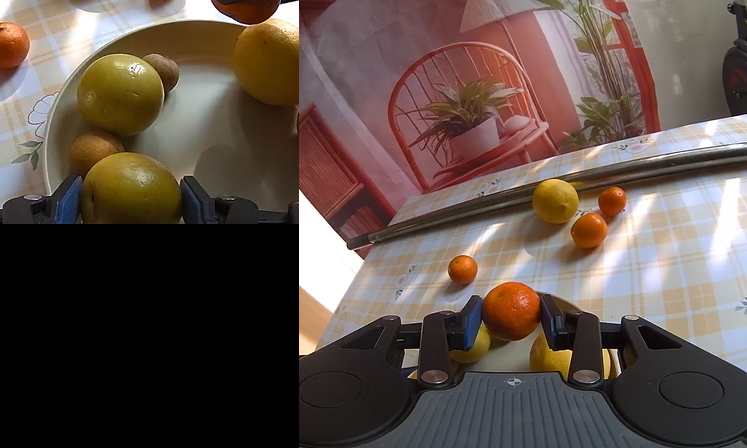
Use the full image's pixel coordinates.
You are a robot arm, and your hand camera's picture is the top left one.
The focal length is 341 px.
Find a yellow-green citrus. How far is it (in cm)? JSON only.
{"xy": [130, 201], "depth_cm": 12.2}
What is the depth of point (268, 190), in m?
0.179
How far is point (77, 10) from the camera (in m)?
0.293
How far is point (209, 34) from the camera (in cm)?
23.7
